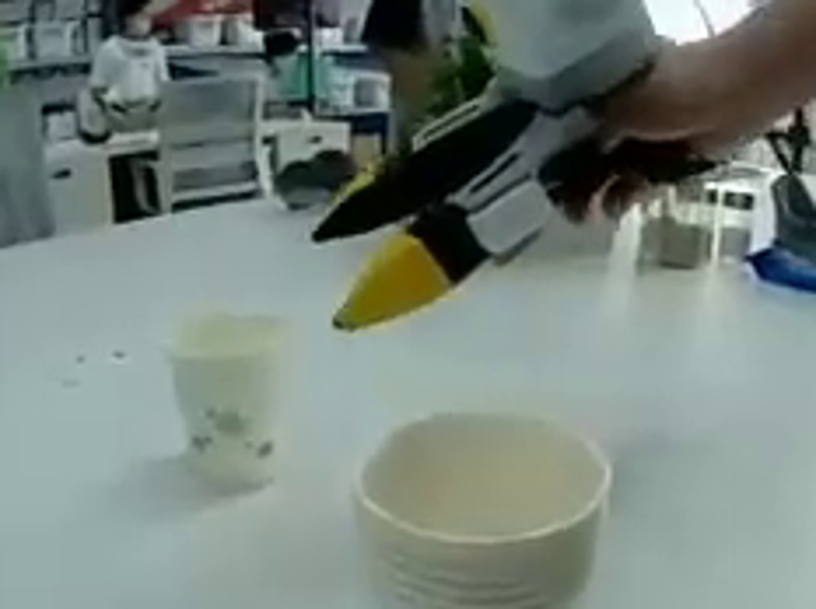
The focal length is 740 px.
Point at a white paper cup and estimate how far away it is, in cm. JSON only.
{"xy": [478, 502], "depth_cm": 24.0}
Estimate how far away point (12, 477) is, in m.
0.39
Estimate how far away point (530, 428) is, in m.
0.24
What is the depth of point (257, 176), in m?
3.04
